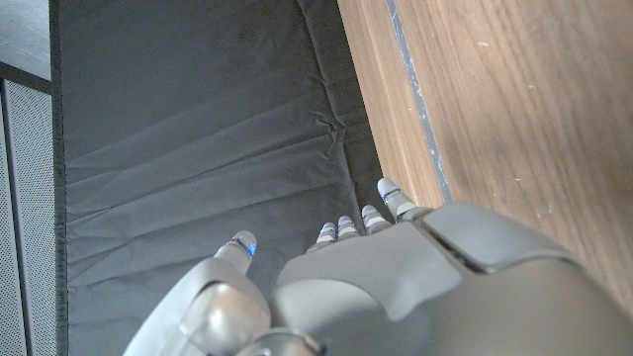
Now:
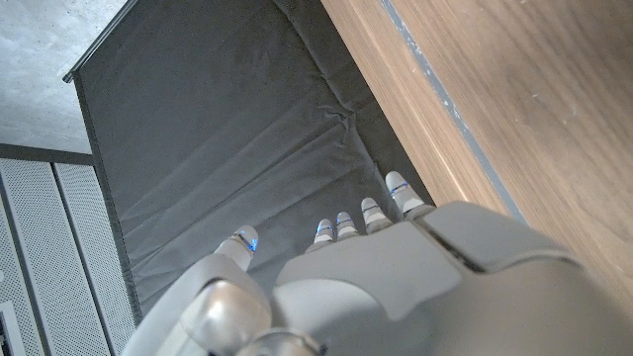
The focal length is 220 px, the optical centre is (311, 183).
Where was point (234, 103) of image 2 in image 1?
[226, 80]
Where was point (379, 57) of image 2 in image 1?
[380, 83]
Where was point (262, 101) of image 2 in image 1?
[256, 87]
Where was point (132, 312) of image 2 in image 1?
[54, 271]
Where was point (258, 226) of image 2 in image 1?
[221, 215]
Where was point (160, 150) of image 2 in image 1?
[132, 104]
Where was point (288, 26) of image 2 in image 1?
[300, 20]
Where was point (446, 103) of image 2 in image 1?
[433, 152]
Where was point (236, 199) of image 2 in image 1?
[204, 180]
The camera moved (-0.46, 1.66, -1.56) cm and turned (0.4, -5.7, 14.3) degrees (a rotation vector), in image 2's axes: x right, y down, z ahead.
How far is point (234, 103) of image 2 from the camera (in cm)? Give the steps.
Match in image 1: (226, 80)
Lens distortion: small, but non-square pixels can throw off triangulation
Depth ≈ 61.1 cm
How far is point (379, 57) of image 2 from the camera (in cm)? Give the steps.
Match in image 1: (380, 83)
Lens distortion: small, but non-square pixels can throw off triangulation
Depth ≈ 36.1 cm
